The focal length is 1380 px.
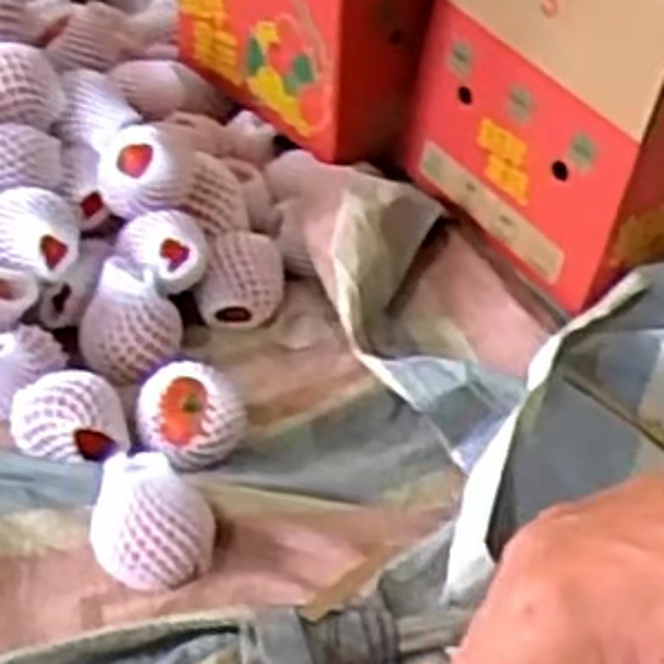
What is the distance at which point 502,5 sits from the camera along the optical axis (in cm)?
113.8

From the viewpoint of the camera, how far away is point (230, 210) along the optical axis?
1.189 meters

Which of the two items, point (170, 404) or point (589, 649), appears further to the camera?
point (170, 404)

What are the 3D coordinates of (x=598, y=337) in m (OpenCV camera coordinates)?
(0.206, 0.004, 1.063)

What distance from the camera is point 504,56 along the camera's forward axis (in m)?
1.159

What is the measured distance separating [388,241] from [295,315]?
0.328 feet

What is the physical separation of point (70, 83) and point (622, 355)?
515 mm

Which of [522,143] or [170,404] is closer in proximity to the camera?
[170,404]

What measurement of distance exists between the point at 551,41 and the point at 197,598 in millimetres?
521

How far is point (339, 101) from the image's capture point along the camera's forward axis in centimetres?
124.0

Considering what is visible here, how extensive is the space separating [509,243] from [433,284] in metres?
0.087

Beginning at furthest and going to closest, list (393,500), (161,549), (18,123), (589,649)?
(18,123) → (393,500) → (161,549) → (589,649)

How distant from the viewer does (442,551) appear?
920 millimetres

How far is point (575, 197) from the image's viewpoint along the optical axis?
1.153 metres

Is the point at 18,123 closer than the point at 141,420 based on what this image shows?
No

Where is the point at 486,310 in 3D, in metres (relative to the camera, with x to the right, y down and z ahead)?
(0.129, -0.018, 1.148)

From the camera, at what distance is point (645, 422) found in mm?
1043

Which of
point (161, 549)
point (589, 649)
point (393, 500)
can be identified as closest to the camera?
point (589, 649)

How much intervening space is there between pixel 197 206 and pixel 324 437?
24.0 centimetres

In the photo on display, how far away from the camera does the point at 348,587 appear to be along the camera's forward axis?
0.933 m

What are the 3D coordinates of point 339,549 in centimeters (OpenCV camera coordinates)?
(0.6, 14.5, 94.4)

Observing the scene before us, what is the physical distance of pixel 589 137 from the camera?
111.7cm

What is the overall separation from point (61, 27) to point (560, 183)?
0.470m
